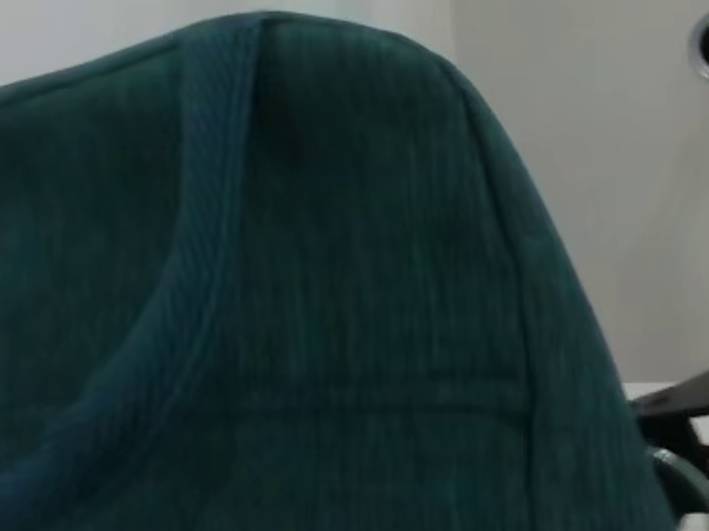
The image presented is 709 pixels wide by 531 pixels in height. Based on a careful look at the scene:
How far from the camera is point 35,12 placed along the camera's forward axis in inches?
25.74

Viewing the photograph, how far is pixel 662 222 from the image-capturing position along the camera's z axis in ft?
5.253

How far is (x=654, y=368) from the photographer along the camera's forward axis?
1.633 m

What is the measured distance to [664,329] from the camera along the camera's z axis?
1.622 m

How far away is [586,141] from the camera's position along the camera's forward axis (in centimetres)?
160.6

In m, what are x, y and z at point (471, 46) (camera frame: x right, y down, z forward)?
(0.162, -0.306, 1.622)

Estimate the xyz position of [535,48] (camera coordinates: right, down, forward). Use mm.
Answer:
(247, -298, 1604)

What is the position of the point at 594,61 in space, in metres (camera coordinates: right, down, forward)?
(0.322, -0.276, 1.589)

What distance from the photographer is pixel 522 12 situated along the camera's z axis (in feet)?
5.252

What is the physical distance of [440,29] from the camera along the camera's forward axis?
5.004 ft

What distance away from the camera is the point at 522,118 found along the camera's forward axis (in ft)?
5.317

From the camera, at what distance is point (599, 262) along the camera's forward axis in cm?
162.6
